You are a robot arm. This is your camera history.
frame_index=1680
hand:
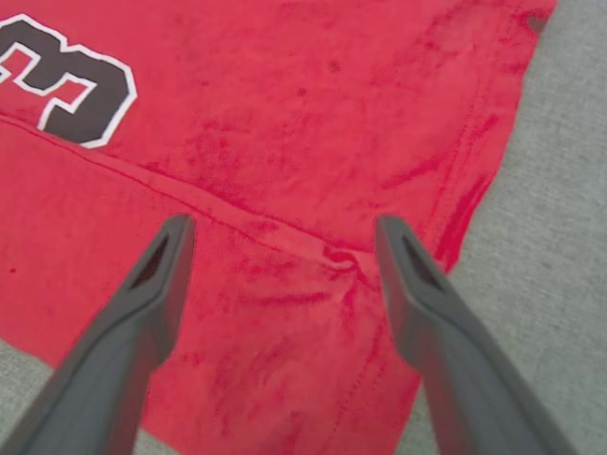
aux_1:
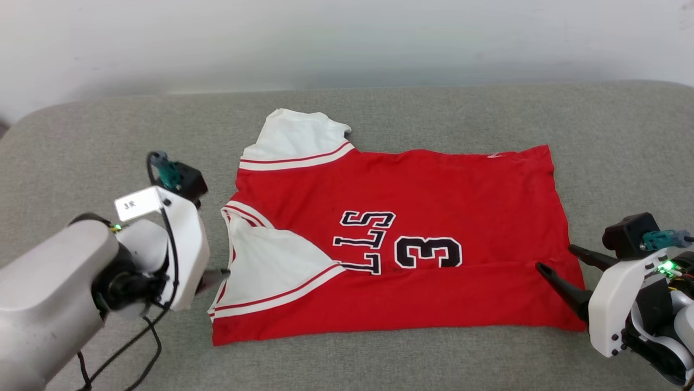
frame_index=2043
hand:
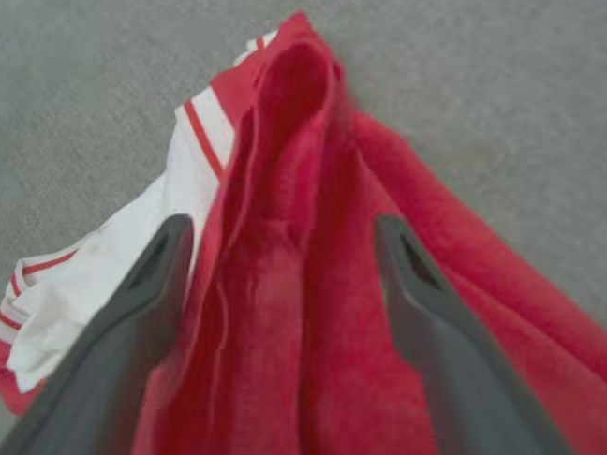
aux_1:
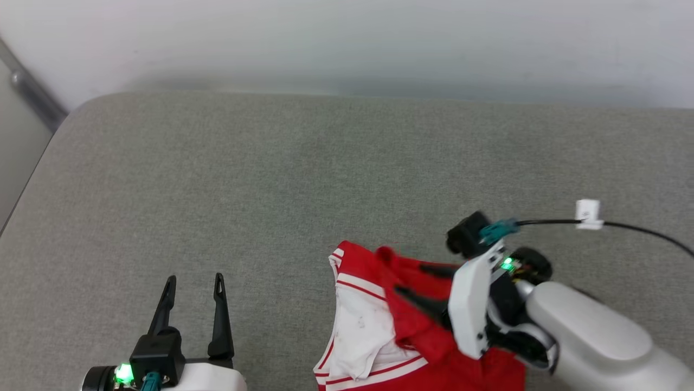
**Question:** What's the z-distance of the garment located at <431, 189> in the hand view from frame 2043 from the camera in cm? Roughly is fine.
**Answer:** 16

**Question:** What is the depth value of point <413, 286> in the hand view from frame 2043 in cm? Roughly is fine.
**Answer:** 9

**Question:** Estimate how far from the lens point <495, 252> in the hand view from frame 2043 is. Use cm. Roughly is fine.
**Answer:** 15

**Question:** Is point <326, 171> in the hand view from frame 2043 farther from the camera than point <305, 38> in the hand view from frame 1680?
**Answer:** no

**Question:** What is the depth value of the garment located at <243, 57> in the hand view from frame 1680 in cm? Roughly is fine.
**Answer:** 19

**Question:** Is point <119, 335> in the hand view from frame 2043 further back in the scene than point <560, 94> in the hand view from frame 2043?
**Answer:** no

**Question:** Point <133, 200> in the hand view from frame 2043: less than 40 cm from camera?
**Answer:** yes

